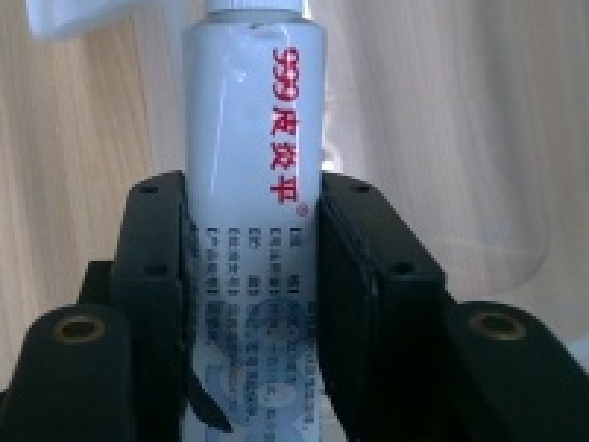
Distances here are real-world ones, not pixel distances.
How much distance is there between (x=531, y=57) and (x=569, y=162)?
0.052 metres

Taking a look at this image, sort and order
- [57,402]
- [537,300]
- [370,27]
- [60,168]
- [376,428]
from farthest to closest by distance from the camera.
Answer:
1. [537,300]
2. [370,27]
3. [60,168]
4. [376,428]
5. [57,402]

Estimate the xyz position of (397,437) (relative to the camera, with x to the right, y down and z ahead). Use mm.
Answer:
(12, 26, 82)

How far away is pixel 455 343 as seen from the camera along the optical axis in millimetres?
71

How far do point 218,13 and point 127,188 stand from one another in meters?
0.166

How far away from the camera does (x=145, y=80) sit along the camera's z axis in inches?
9.79

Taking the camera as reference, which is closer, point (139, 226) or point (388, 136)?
point (139, 226)

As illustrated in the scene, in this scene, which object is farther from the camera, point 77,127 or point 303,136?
point 77,127

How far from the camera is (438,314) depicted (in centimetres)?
7.8

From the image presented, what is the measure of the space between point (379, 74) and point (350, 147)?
0.115ft

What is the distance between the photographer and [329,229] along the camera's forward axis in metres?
0.091

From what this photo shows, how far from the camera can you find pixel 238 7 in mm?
91

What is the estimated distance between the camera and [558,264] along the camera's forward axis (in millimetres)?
315

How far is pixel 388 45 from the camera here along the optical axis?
28.3 cm

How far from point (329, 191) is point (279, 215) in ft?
0.033

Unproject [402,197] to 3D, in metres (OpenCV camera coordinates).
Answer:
(0.046, -0.011, 0.288)

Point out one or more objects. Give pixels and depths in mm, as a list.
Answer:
- small white tube [250, 106]: 90 mm

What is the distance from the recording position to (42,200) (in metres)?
0.236
